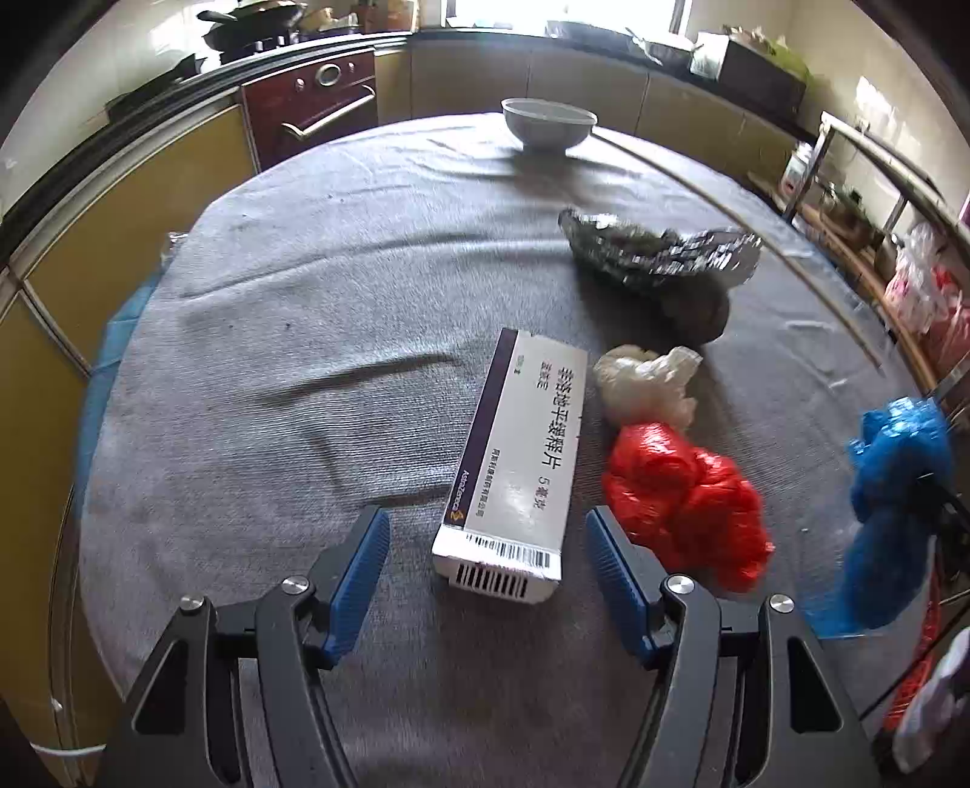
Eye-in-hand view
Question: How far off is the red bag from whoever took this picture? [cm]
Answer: 12.1 centimeters

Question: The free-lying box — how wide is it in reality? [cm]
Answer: 4.4 centimeters

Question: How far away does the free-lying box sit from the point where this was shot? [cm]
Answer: 14.1 centimeters

